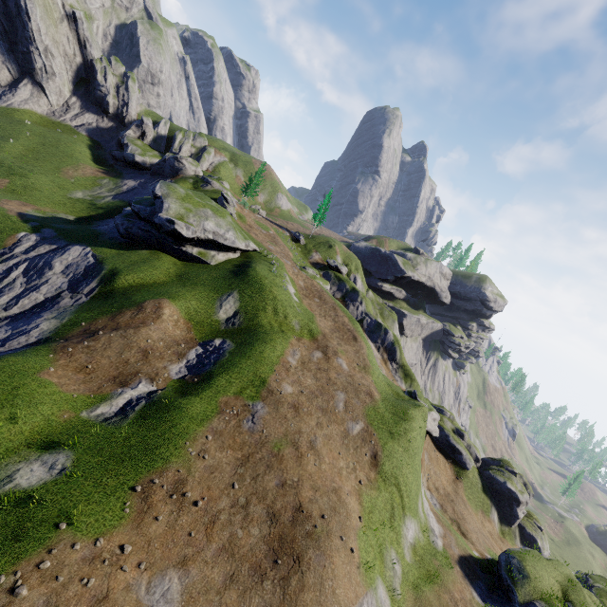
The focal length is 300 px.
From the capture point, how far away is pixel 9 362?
17953 mm

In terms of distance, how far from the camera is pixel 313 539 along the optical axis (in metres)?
14.6

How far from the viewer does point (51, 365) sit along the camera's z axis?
62.6 feet

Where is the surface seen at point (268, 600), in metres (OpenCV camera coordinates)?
(-1.42, 12.20, 12.45)

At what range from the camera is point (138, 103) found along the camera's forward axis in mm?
67188

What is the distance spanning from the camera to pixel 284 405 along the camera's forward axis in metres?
21.7

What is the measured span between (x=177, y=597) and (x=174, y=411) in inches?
342

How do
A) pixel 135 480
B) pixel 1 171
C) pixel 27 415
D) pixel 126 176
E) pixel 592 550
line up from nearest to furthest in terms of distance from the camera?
pixel 135 480 → pixel 27 415 → pixel 1 171 → pixel 126 176 → pixel 592 550

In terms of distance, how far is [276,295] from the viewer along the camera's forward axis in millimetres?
32156

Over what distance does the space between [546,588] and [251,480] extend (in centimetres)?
2341

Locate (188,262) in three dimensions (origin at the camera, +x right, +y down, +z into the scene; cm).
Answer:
(-1331, -477, 3506)

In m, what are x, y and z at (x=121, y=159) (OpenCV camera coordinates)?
(-34.50, -27.30, 57.66)

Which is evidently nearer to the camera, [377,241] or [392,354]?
[392,354]

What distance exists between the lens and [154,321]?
25250mm

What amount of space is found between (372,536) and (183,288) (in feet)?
81.9

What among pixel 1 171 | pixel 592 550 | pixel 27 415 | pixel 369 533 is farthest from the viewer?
pixel 592 550

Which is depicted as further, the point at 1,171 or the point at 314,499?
the point at 1,171

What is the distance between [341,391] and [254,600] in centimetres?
1541

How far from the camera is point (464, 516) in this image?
1238 inches

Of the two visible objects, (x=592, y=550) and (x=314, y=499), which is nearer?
(x=314, y=499)

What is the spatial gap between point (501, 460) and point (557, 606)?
850 inches

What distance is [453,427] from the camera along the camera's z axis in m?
39.4

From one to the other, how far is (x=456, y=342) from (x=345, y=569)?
71.7 metres
